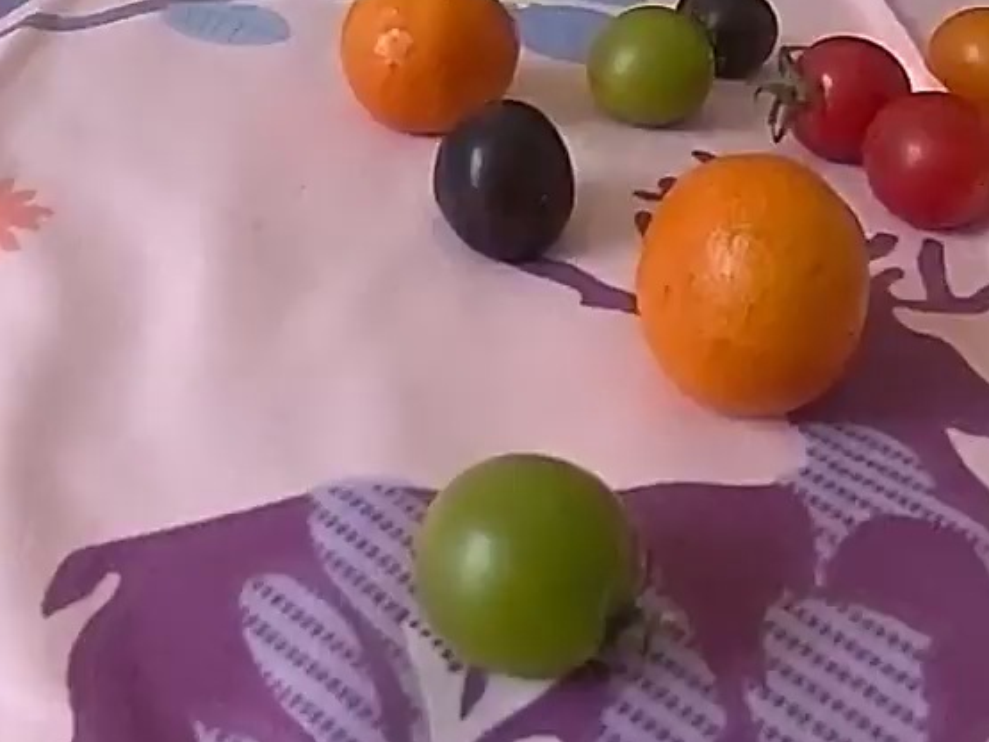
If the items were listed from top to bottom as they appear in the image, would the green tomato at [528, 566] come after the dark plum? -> Yes.
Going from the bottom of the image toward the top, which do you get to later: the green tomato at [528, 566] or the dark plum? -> The dark plum.
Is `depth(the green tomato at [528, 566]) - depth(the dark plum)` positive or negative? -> Negative.
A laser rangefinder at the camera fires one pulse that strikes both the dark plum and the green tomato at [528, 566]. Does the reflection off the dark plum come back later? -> Yes.
